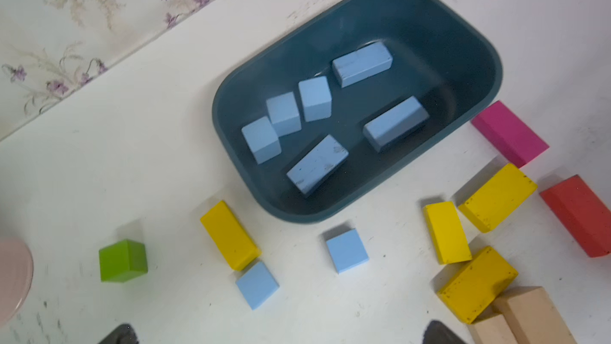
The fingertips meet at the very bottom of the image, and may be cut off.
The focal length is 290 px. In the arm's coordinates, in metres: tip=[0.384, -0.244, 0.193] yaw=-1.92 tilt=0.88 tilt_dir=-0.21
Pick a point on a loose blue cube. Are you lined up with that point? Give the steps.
Loose blue cube: pixel (346, 251)
Spot straight below the gripper: (312, 315)
Offset right in the image ≈ 0.034 m
Offset up in the image ≈ 0.050 m
Image right, in the arm's axes = (cos(yaw), sin(yaw)) = (cos(-1.92), sin(-1.92)) = (-0.342, -0.940)
Image up, in the arm's axes = (-sin(yaw), cos(yaw)) = (0.940, -0.342)
Move = offset right × image right + offset up × image up = 0.034 × (-0.342, -0.940) + 0.050 × (0.940, -0.342) = (0.035, -0.049) m
Target = tip + move = (0.384, -0.244) + (0.035, -0.049) = (0.419, -0.293) m
Distance to move = √(0.035² + (-0.049)²) = 0.060 m
Lined up (within 0.02 m)? 0.060 ≥ 0.02, so no
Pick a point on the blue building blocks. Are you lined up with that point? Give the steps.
Blue building blocks: pixel (314, 99)
Spot straight below the gripper: (312, 315)
Offset right in the image ≈ 0.013 m
Offset up in the image ≈ 0.193 m
Image right, in the arm's axes = (cos(yaw), sin(yaw)) = (cos(-1.92), sin(-1.92)) = (-0.342, -0.940)
Image up, in the arm's axes = (-sin(yaw), cos(yaw)) = (0.940, -0.342)
Move = offset right × image right + offset up × image up = 0.013 × (-0.342, -0.940) + 0.193 × (0.940, -0.342) = (0.177, -0.078) m
Target = tip + move = (0.384, -0.244) + (0.177, -0.078) = (0.561, -0.322) m
Distance to move = √(0.177² + (-0.078)²) = 0.193 m
Lined up (within 0.02 m)? 0.193 ≥ 0.02, so no
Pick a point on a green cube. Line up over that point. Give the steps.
Green cube: pixel (123, 260)
Spot straight below the gripper: (312, 315)
Offset right in the image ≈ -0.174 m
Offset up in the image ≈ 0.044 m
Image right, in the arm's axes = (cos(yaw), sin(yaw)) = (cos(-1.92), sin(-1.92)) = (-0.342, -0.940)
Image up, in the arm's axes = (-sin(yaw), cos(yaw)) = (0.940, -0.342)
Move = offset right × image right + offset up × image up = -0.174 × (-0.342, -0.940) + 0.044 × (0.940, -0.342) = (0.101, 0.149) m
Target = tip + move = (0.384, -0.244) + (0.101, 0.149) = (0.485, -0.095) m
Distance to move = √(0.101² + 0.149²) = 0.180 m
Already lined up (within 0.02 m)? 0.180 ≥ 0.02, so no
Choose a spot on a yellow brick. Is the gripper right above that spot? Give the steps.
Yellow brick: pixel (229, 233)
Spot straight below the gripper: (312, 315)
Offset right in the image ≈ -0.071 m
Offset up in the image ≈ 0.064 m
Image right, in the arm's axes = (cos(yaw), sin(yaw)) = (cos(-1.92), sin(-1.92)) = (-0.342, -0.940)
Image up, in the arm's axes = (-sin(yaw), cos(yaw)) = (0.940, -0.342)
Move = offset right × image right + offset up × image up = -0.071 × (-0.342, -0.940) + 0.064 × (0.940, -0.342) = (0.084, 0.045) m
Target = tip + move = (0.384, -0.244) + (0.084, 0.045) = (0.468, -0.199) m
Distance to move = √(0.084² + 0.045²) = 0.095 m
Lined up (within 0.02 m)? 0.095 ≥ 0.02, so no
